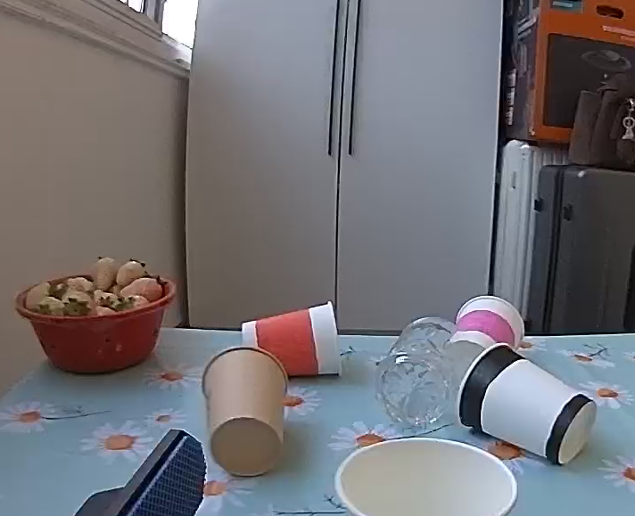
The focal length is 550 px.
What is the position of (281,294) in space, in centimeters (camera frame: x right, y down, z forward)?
(-12.1, 12.0, 182.7)

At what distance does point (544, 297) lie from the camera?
138.6cm

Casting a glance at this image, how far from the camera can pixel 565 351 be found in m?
0.591

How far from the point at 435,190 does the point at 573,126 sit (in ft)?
1.657

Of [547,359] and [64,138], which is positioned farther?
[64,138]

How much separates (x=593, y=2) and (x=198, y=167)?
4.288ft

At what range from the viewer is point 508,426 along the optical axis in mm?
377

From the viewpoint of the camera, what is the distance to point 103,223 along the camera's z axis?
4.156 feet

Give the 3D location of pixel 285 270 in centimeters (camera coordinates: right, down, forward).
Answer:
(-10.4, 4.0, 180.9)

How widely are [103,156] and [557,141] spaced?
1187 mm

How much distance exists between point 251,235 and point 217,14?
0.739 m

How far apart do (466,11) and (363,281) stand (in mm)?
945

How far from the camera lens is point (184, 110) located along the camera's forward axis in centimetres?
177.2

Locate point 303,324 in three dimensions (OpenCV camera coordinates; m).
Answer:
(-0.014, 0.063, 0.525)

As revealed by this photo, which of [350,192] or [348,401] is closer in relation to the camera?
[348,401]

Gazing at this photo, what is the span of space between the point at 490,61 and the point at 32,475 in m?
1.678

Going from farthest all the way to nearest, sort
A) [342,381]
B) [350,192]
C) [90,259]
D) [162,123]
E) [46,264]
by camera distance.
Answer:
[350,192]
[162,123]
[90,259]
[46,264]
[342,381]

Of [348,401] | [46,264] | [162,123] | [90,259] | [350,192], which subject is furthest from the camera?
[350,192]

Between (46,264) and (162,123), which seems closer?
(46,264)

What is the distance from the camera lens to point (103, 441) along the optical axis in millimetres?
407

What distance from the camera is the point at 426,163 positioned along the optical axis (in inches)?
67.06

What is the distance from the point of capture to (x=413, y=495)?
0.210 m

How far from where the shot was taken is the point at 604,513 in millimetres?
296
